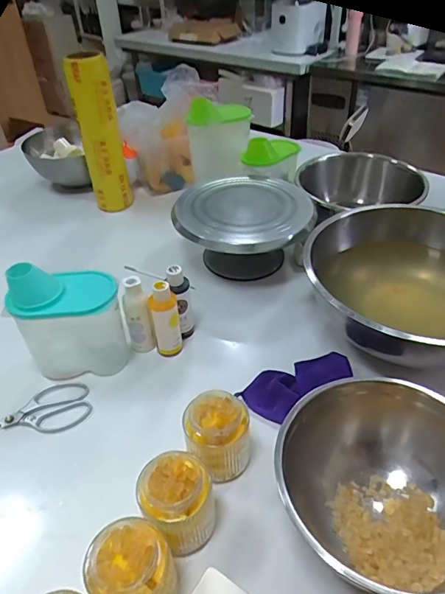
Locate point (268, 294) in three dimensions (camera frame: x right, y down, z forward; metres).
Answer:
(0.098, -0.005, 0.942)

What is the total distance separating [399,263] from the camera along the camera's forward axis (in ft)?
2.882

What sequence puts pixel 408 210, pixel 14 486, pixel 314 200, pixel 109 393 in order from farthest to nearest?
pixel 314 200, pixel 408 210, pixel 109 393, pixel 14 486

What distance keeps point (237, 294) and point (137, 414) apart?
1.096ft

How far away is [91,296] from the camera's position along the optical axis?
68.3 centimetres

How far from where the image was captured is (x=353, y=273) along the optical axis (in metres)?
0.864

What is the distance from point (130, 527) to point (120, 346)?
0.372 metres

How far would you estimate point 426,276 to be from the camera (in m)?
0.836

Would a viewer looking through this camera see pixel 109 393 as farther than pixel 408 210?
No

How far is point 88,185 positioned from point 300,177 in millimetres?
620

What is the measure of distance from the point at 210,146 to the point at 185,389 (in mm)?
654

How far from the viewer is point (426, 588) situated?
47.9 centimetres

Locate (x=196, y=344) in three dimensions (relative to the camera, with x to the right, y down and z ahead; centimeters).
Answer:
(-4.9, 9.0, 83.9)

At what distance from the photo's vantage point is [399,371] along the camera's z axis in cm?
72.8

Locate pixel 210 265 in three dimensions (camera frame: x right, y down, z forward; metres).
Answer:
(-0.028, -0.071, 1.007)

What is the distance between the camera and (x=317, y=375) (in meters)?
0.735

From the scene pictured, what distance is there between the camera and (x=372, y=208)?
0.909m

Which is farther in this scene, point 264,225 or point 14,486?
point 264,225

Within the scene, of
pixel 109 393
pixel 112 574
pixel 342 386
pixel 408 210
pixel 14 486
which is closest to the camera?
pixel 112 574

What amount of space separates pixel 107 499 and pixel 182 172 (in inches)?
40.32

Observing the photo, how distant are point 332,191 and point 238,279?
406 mm

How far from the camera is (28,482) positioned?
2.226 feet
